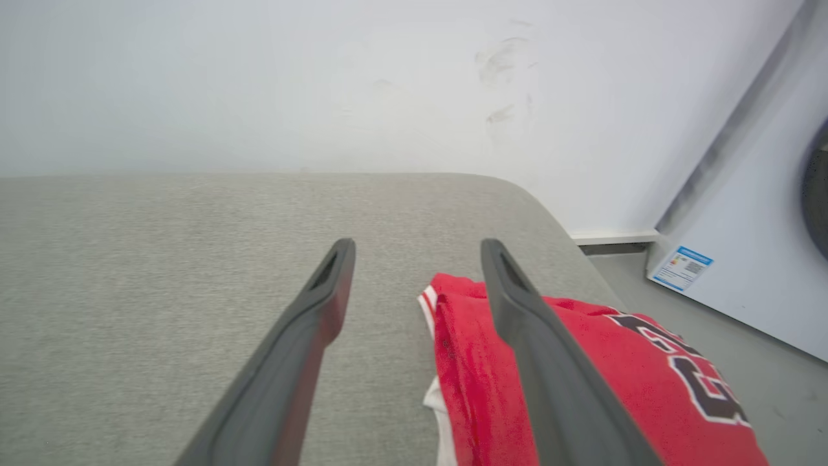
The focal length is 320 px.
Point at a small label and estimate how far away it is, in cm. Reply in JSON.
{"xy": [683, 268], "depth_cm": 72.5}
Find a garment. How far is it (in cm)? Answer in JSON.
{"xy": [614, 362], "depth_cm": 19.1}
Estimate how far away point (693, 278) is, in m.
0.720
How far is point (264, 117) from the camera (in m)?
0.511
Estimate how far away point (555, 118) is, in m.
0.590
